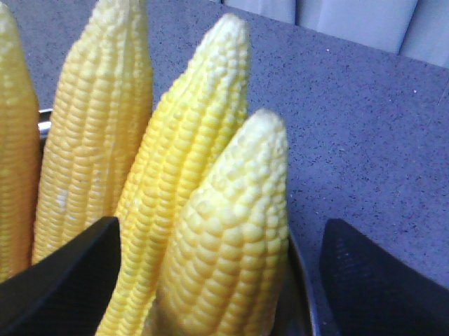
What two moves in the plane at right angles to the fingers would put the TCP in line with the corn @ column 103, row 99?
[1] left: 2.0 inches, up: 1.6 inches
[2] left: 2.0 inches, down: 1.6 inches
[3] right: 2.0 inches, up: 1.6 inches
[4] right: 2.0 inches, down: 1.6 inches
[1] left: 2.0 inches, up: 1.6 inches
Along the gripper's pointing direction, would the corn @ column 103, row 99 lie beyond a 0.8 inches advance?
[1] Yes
[2] No
[1] Yes
